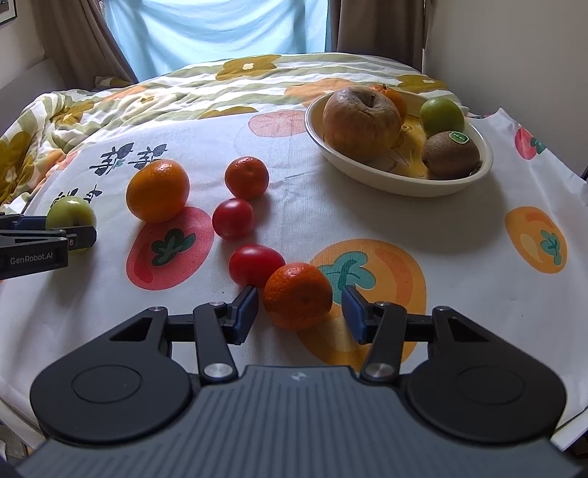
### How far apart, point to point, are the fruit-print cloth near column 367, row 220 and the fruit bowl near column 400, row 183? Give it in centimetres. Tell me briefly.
Roughly 4 centimetres in a straight line.

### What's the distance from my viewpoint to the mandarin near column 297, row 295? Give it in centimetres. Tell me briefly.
Estimated at 14 centimetres.

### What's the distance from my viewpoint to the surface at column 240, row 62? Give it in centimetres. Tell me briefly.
Its depth is about 105 centimetres.

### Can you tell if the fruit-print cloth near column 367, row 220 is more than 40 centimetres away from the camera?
no

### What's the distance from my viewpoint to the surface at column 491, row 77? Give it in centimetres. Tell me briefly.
72 centimetres from the camera.

